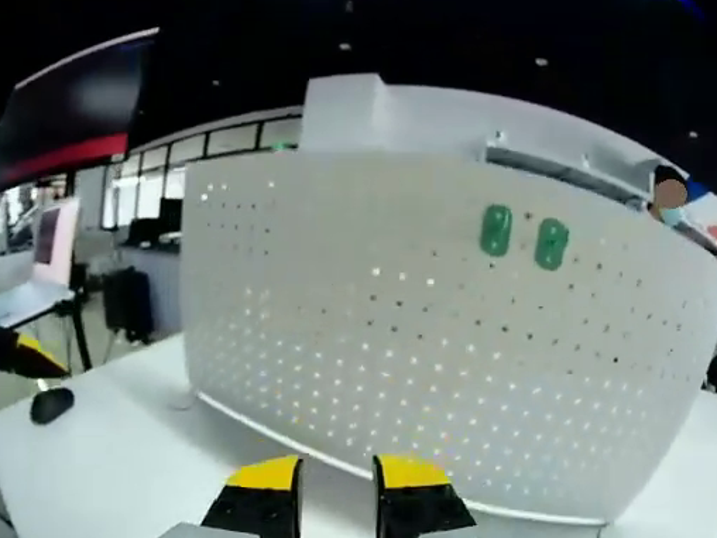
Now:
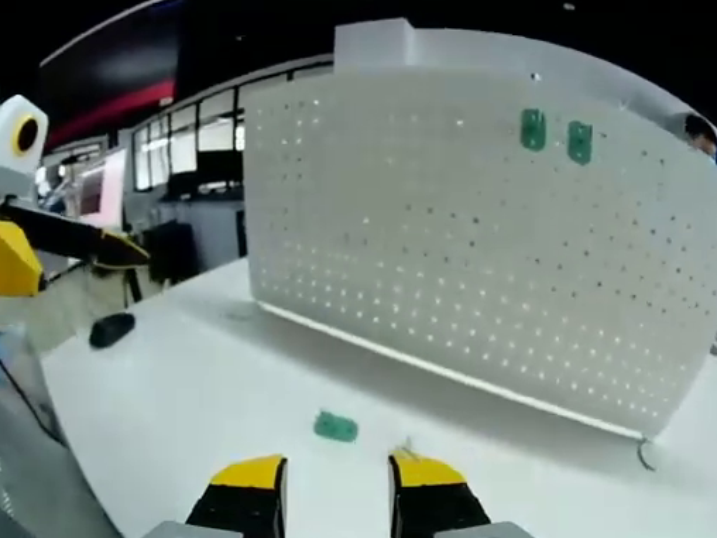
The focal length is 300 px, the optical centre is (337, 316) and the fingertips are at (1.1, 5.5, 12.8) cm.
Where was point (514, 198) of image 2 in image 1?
[470, 301]
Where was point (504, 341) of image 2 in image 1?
[457, 437]
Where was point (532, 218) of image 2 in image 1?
[488, 328]
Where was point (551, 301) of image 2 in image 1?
[511, 395]
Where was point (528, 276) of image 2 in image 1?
[485, 372]
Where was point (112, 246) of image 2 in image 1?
[27, 356]
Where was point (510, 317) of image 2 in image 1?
[463, 412]
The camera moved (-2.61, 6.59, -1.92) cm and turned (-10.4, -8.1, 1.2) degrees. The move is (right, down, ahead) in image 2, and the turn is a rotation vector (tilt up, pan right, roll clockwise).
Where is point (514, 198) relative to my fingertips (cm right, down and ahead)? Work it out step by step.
In image 1: (470, 301)
Lens distortion: too large to triangulate
Depth ~ 24.6 cm
Right of the camera ~ 17.8 cm
Down from the camera ~ -11.9 cm
Offset = (right, down, depth) - fingertips = (17.8, -11.9, 24.6) - (1.1, 5.5, 12.8) = (16.7, -17.4, 11.8) cm
Would the fingertips close on that exact spot? no
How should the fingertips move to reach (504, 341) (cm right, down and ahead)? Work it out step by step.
In image 1: (457, 437)
Lens distortion: too large to triangulate
Depth ~ 31.3 cm
Right of the camera ~ 19.7 cm
Down from the camera ~ 2.9 cm
Offset = (right, down, depth) - fingertips = (19.7, 2.9, 31.3) - (1.1, 5.5, 12.8) = (18.6, -2.6, 18.5) cm
Would the fingertips close on that exact spot? no
